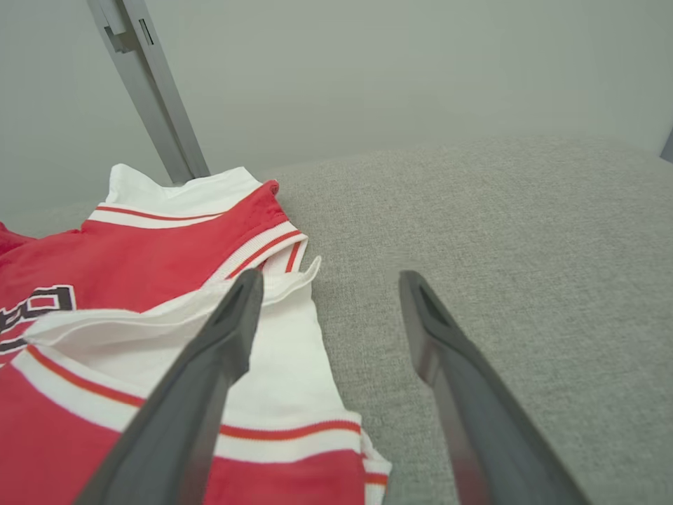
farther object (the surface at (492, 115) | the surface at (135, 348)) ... the surface at (492, 115)
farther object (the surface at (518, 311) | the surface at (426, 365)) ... the surface at (518, 311)
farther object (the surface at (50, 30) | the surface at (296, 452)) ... the surface at (50, 30)
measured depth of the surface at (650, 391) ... 13.8cm
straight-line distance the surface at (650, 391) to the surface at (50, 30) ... 74.0cm
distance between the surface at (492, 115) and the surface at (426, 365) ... 66.0cm
